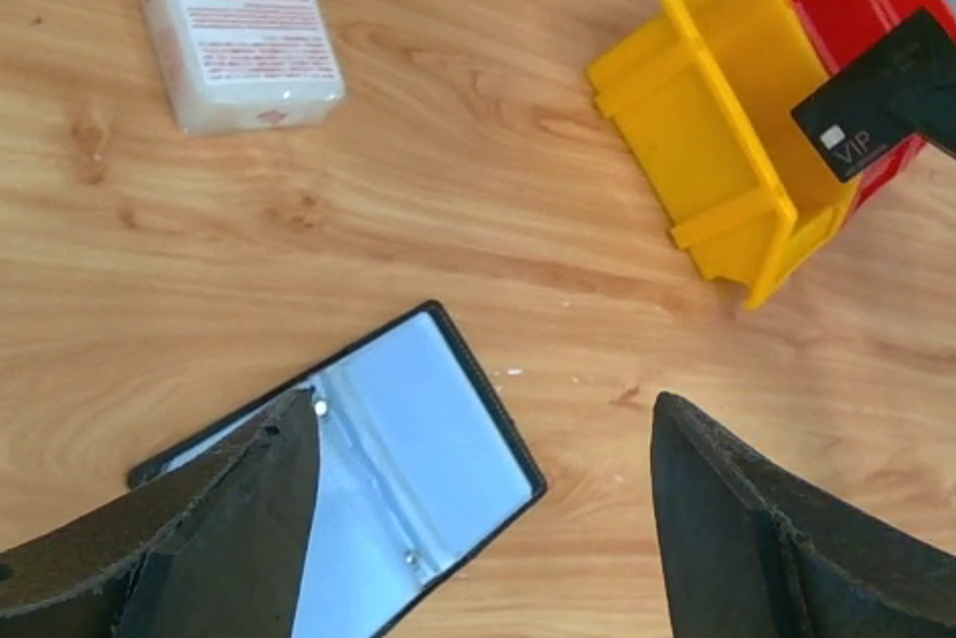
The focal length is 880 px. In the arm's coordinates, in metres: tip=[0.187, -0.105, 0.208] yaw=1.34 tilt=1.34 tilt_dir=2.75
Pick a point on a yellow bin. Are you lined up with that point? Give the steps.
Yellow bin: at (705, 80)
Spot straight below the gripper: (156, 544)
Gap right in the picture ≈ 0.226 m
Gap up in the picture ≈ 0.251 m
Picture right, in the arm's axes = (cos(yaw), sin(yaw)) = (cos(1.34), sin(1.34)) = (0.229, 0.973)
Picture up, in the arm's axes = (-sin(yaw), cos(yaw)) = (-0.973, 0.229)
Move = gap right × picture right + gap up × picture up = 0.226 × (0.229, 0.973) + 0.251 × (-0.973, 0.229) = (-0.192, 0.277) m
New position = tip + move = (0.187, -0.105) + (-0.192, 0.277) = (-0.005, 0.172) m
Distance to move = √((-0.192)² + 0.277²) = 0.337 m
Lined up (within 0.02 m)? 0.337 ≥ 0.02, so no
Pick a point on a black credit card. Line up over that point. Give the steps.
Black credit card: at (849, 120)
Spot straight below the gripper: (156, 544)
Gap right in the picture ≈ 0.296 m
Gap up in the picture ≈ 0.234 m
Picture right, in the arm's axes = (cos(yaw), sin(yaw)) = (cos(1.34), sin(1.34)) = (0.229, 0.973)
Picture up, in the arm's axes = (-sin(yaw), cos(yaw)) = (-0.973, 0.229)
Move = gap right × picture right + gap up × picture up = 0.296 × (0.229, 0.973) + 0.234 × (-0.973, 0.229) = (-0.160, 0.342) m
New position = tip + move = (0.187, -0.105) + (-0.160, 0.342) = (0.027, 0.237) m
Distance to move = √((-0.160)² + 0.342²) = 0.378 m
Already lined up (within 0.02 m)? 0.378 ≥ 0.02, so no
